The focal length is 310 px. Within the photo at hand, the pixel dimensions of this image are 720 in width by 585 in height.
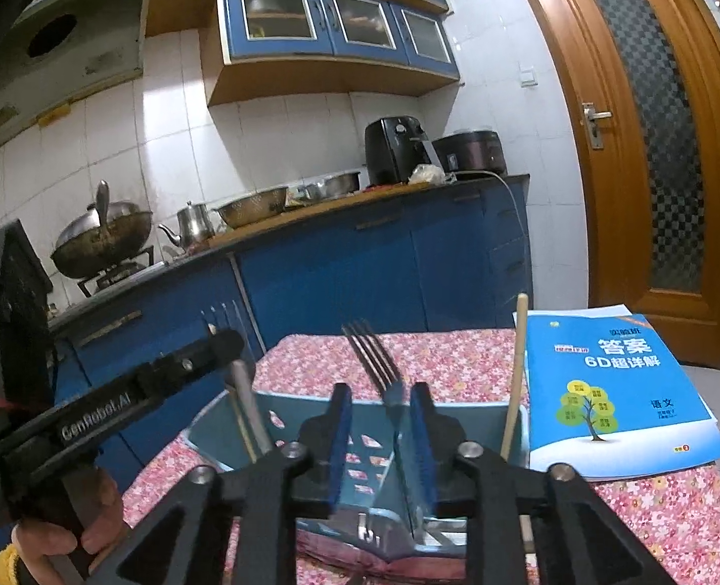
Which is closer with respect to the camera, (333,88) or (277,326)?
(277,326)

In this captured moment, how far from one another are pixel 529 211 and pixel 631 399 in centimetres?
127.9

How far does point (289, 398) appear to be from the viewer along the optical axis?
0.602 ft

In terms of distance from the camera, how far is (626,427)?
0.550 ft

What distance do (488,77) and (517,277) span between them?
3.210 feet

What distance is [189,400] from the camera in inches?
21.35

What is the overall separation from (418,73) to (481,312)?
1066 millimetres

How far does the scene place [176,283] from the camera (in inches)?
20.24

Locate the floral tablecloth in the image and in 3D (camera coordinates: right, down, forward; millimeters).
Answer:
(454, 357), at (118, 81, 371)

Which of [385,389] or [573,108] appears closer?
[385,389]

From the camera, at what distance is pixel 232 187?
1.020 meters

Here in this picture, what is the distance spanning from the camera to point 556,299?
1279mm

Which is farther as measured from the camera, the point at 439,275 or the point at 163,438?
the point at 439,275

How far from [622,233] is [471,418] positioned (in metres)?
1.208

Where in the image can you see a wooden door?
(651, 139)

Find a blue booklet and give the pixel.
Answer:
[616, 392]

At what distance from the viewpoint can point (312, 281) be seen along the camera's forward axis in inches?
27.15

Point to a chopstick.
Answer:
(514, 372)

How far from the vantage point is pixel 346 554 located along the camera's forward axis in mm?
124

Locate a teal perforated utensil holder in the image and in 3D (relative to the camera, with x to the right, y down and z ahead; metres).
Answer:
(484, 433), at (0.062, 0.070, 0.136)

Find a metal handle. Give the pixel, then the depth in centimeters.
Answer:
(246,407), 16.6 centimeters

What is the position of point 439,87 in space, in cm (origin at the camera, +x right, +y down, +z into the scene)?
(38.9, -107.6, 132.4)

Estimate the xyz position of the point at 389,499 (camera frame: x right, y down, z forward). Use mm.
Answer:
(14, 106, 133)
